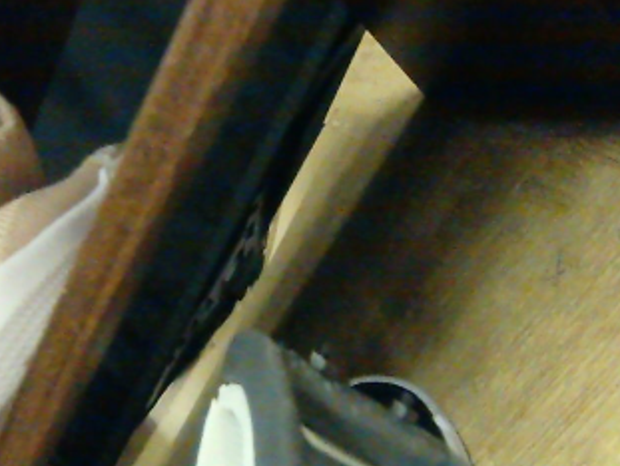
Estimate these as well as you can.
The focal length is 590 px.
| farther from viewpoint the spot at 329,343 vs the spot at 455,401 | The spot at 329,343. |
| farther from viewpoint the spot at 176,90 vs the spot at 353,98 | The spot at 353,98. |
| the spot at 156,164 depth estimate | 11 cm. |
